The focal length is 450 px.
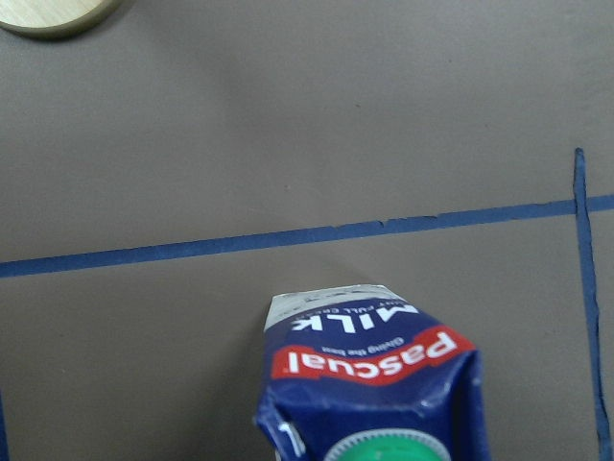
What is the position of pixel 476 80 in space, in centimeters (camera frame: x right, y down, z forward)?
(11.2, -10.1, 29.5)

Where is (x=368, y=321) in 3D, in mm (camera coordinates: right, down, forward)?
(22, 32, 160)

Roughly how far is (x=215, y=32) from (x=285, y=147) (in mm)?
87

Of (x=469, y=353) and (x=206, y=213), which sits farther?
(x=206, y=213)

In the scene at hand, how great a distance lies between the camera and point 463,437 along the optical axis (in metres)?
0.111

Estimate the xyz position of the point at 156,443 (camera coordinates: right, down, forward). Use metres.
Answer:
(-0.099, 0.139, 0.294)

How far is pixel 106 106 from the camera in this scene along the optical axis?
28.9 cm

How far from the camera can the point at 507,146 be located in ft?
0.974

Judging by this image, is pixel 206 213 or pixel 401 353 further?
pixel 206 213

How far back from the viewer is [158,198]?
0.292 metres

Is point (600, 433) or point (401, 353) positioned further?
point (600, 433)

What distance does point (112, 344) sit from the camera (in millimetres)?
293

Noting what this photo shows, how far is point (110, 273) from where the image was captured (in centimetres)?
29.2

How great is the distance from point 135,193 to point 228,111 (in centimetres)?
8.1

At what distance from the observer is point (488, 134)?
296 millimetres

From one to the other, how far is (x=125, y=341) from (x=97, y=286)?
1.58 inches

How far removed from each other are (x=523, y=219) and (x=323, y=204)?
0.439ft

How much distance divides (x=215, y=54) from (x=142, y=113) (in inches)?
2.41

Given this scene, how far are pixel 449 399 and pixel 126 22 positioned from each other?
0.294 metres

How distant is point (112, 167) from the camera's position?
0.290m

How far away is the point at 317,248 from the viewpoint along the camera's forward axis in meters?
0.295
